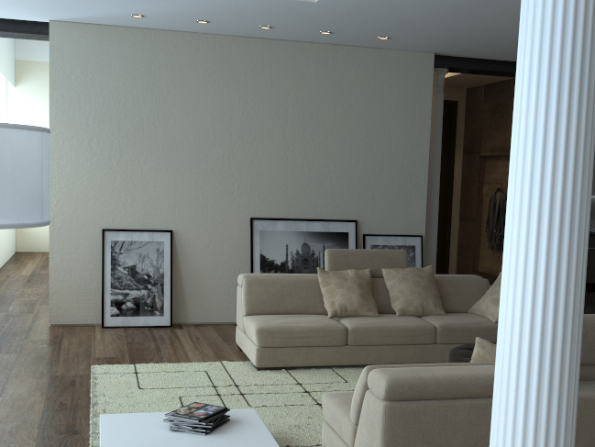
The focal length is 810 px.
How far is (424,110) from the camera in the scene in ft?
29.6

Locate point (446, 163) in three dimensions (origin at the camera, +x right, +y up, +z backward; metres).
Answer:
(2.27, 0.90, -12.38)

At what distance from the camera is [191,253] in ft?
27.9

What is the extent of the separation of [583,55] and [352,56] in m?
7.37

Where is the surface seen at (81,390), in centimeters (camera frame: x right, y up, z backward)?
(-155, -120, -583)

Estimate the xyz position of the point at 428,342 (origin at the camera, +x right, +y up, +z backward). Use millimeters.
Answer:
(1113, -1011, -6824)

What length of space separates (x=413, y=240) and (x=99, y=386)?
4324 millimetres

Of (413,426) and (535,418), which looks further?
(413,426)

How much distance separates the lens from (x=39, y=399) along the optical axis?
219 inches

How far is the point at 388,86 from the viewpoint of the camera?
8918 mm

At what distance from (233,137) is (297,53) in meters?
1.11

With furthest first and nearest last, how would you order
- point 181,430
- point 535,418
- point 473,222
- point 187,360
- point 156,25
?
point 473,222, point 156,25, point 187,360, point 181,430, point 535,418

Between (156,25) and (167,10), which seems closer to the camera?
(167,10)

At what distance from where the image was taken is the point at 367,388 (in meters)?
3.87

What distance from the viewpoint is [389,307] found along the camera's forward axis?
23.9ft

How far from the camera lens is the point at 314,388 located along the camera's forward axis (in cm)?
601

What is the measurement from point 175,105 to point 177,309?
2105mm

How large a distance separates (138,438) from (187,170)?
4540 millimetres

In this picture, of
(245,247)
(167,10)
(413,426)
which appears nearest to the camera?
(413,426)

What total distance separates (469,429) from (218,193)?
17.3ft

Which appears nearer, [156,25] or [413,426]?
[413,426]

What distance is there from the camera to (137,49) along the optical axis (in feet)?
27.1

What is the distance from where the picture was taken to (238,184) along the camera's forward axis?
859 cm
